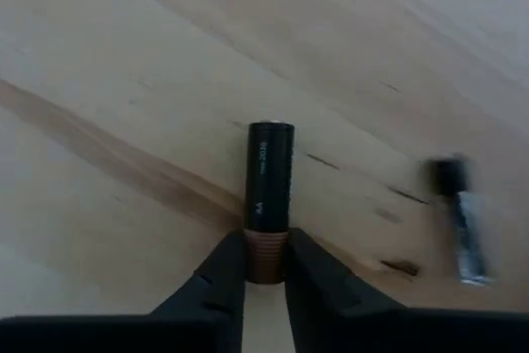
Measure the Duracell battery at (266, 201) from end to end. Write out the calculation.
Real span ~ 4.7 cm
Edge pixels: (262, 283), (271, 121)
Span in the image = sqrt((271 - 262)**2 + (283 - 121)**2) = 162 px
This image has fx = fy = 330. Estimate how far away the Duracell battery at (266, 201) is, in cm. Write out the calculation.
Depth = focal length * real span / span in the image = 330 * 4.7 / 162 = 9.6 cm
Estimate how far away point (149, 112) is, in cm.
10.7
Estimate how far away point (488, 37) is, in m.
0.110
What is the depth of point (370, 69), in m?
0.109
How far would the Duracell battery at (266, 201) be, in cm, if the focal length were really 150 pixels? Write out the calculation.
Depth = focal length * real span / span in the image = 150 * 4.7 / 162 = 4.4 cm
